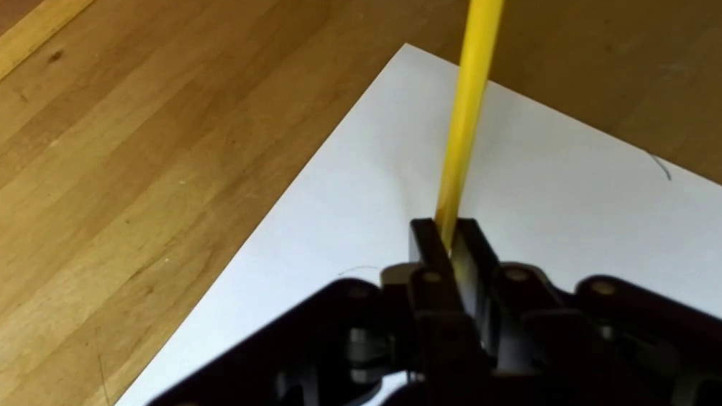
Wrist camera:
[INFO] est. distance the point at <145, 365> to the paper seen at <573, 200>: 0.187 m.
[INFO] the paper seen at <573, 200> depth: 0.210 m.
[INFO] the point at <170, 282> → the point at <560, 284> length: 0.162 m.
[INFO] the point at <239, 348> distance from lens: 0.101 m.
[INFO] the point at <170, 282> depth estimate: 0.232 m.
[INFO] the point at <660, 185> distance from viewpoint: 0.206 m.
